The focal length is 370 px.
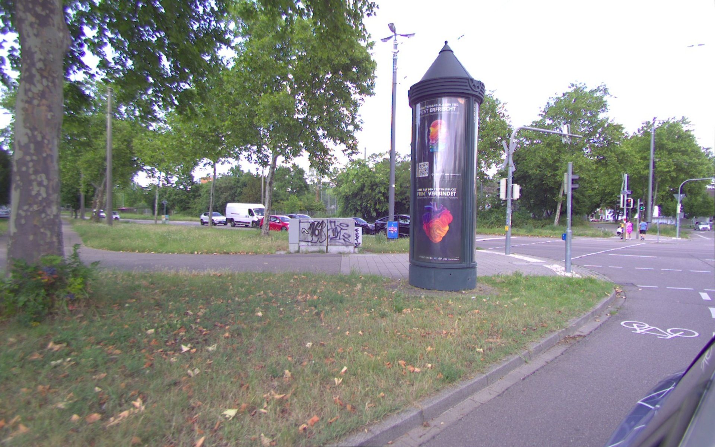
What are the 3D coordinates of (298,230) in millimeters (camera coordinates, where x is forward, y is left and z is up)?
(15265, 2221, -437)

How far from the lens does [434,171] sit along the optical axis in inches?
310

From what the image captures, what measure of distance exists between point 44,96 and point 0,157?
46.5 metres

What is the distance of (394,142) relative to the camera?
19722 millimetres

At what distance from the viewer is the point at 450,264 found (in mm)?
7793

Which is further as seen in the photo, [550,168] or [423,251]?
[550,168]

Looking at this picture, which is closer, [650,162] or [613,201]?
[650,162]

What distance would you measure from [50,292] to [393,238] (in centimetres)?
1644

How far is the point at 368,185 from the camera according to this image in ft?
152

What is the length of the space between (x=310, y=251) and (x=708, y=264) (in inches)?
551

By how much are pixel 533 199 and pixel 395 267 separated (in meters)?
42.9

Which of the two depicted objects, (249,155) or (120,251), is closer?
(120,251)

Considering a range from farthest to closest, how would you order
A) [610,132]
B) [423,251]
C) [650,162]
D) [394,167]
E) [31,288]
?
1. [650,162]
2. [610,132]
3. [394,167]
4. [423,251]
5. [31,288]

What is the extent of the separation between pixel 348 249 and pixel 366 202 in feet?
105

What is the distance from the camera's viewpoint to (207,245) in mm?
15598

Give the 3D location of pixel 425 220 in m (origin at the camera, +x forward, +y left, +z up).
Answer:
(8.10, -1.60, -0.03)

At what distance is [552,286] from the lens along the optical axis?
761 cm

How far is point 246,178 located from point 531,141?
2124 inches

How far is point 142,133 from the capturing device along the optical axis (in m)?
36.8

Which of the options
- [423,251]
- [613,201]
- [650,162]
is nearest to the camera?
[423,251]

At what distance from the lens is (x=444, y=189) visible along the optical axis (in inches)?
308

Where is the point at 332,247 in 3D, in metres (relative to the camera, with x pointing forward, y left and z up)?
(15.54, 0.85, -1.16)

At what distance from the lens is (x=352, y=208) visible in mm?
49916
